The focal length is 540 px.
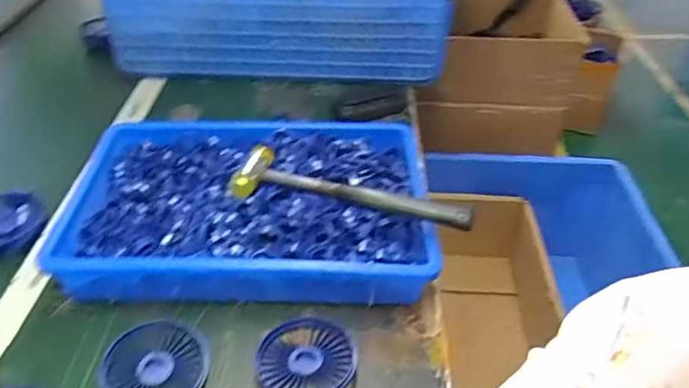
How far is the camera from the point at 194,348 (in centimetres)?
46.4

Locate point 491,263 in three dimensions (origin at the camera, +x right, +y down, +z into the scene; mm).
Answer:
(280, 132, 1029)

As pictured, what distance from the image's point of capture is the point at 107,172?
602mm

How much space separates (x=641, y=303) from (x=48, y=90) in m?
1.43

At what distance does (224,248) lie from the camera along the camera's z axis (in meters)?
0.50

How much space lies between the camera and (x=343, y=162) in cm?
56.7

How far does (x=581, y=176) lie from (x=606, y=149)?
136.9 centimetres

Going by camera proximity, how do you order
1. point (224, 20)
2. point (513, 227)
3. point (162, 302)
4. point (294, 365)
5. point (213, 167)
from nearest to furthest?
point (294, 365) → point (162, 302) → point (213, 167) → point (224, 20) → point (513, 227)

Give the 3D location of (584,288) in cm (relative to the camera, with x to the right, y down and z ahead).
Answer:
(49.7, 19.6, 112.7)

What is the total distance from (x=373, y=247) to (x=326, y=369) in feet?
0.39

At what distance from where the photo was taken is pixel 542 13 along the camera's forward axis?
120.0 cm

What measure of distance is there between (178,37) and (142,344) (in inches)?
19.59

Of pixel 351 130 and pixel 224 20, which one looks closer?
pixel 351 130

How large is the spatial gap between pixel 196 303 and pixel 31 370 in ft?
0.49

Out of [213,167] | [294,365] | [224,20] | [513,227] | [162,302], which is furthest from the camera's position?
[513,227]

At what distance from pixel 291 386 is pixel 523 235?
692 mm

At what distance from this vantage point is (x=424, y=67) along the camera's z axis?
837 millimetres

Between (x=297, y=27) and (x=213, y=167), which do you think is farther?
(x=297, y=27)

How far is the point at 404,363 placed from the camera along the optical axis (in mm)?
475

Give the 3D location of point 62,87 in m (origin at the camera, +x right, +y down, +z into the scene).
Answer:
(-0.720, -0.272, 1.349)

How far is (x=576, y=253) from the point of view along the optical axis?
3.613ft

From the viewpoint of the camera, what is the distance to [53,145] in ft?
4.50
